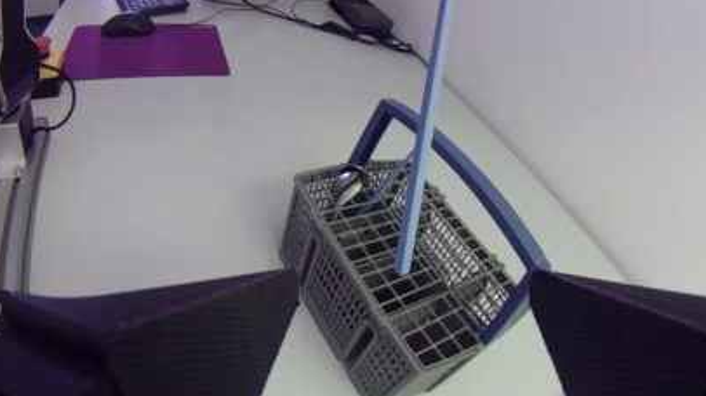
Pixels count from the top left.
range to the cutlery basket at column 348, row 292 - 33 cm
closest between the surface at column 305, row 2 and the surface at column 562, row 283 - the surface at column 562, row 283
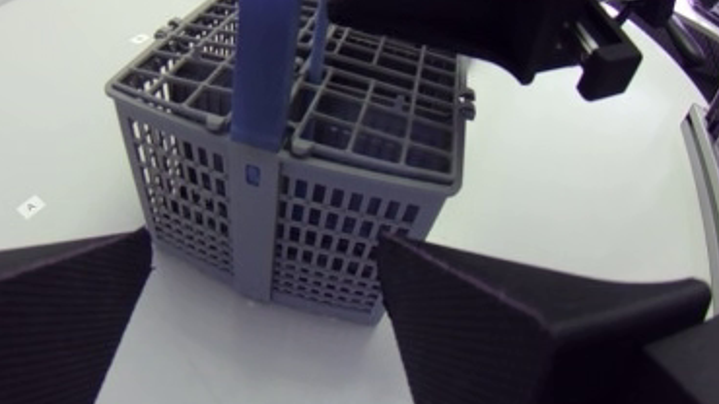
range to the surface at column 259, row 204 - 17 cm
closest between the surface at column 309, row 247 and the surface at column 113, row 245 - the surface at column 113, row 245
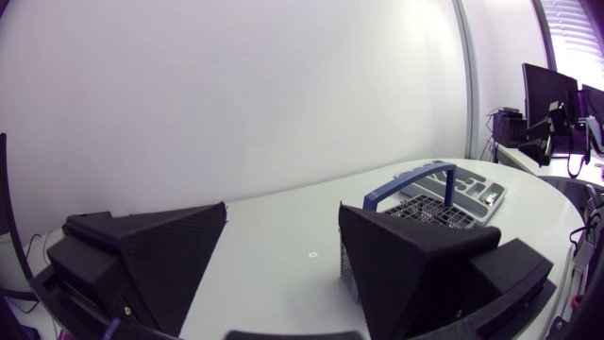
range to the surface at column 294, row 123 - 77 cm
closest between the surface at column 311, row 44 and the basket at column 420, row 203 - the basket at column 420, row 203
